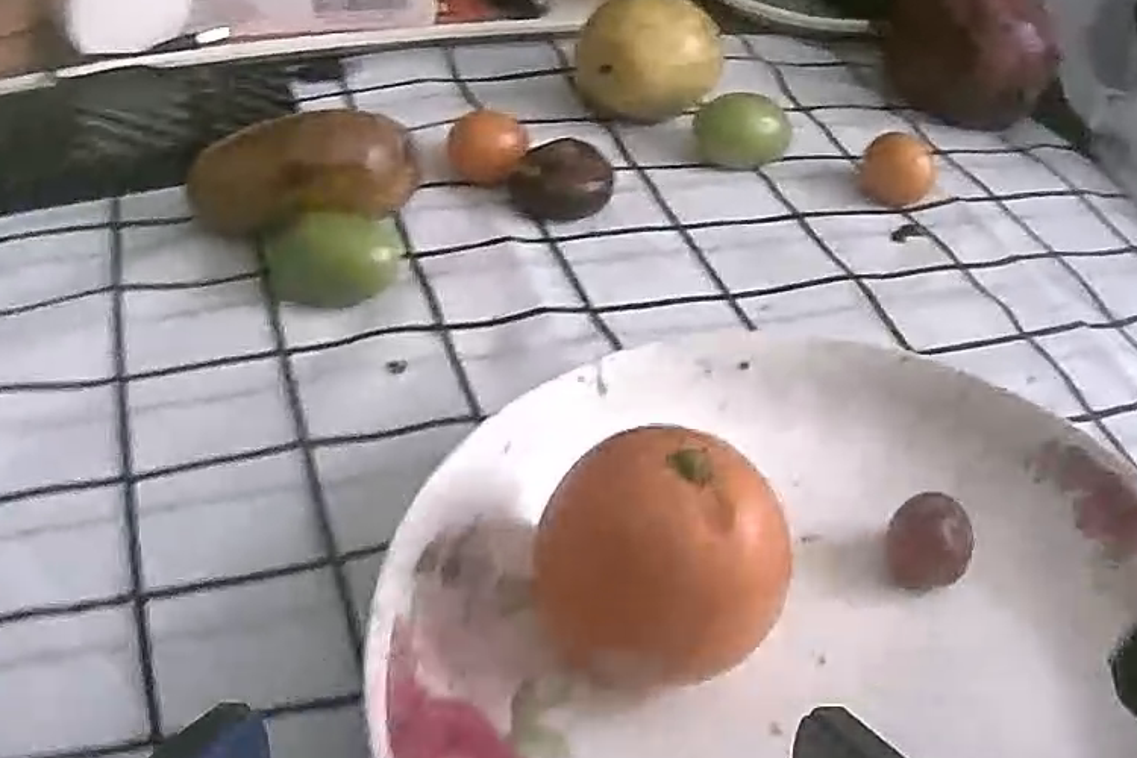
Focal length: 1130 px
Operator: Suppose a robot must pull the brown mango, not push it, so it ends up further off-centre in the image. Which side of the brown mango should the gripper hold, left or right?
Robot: Left
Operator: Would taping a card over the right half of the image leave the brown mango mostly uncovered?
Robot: Yes
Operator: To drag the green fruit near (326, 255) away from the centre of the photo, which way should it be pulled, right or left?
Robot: Left
